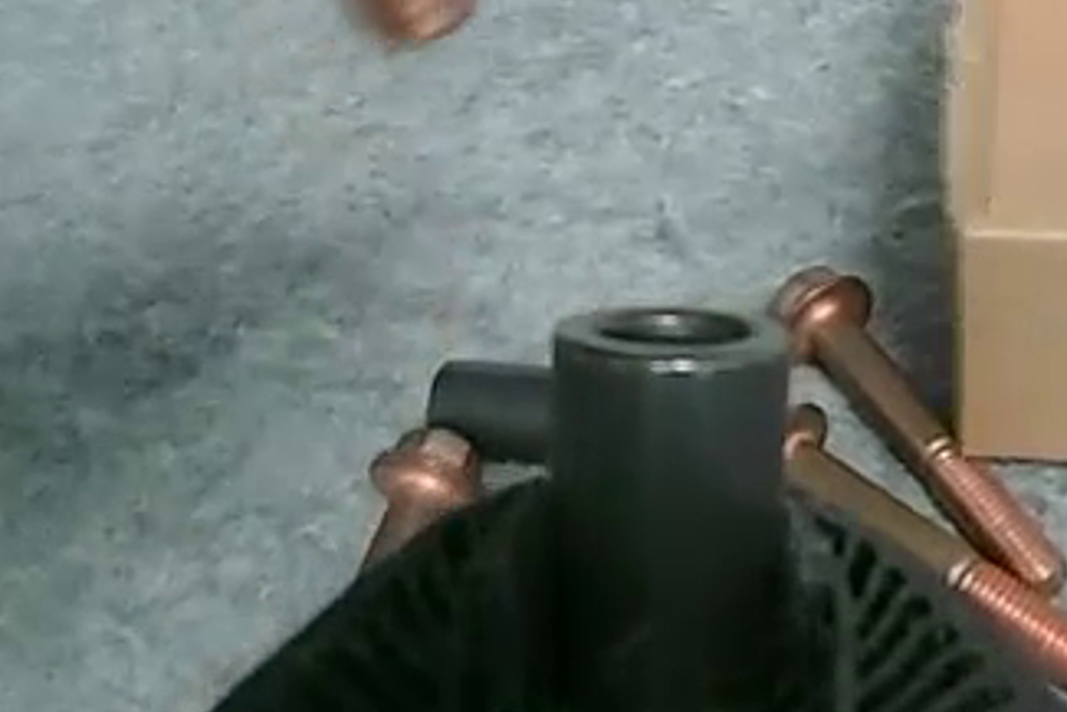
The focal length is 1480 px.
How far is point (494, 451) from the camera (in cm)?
26.1
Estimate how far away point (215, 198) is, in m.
0.342
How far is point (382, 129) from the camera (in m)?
0.353
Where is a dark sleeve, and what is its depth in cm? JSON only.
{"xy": [477, 411], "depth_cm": 26.0}
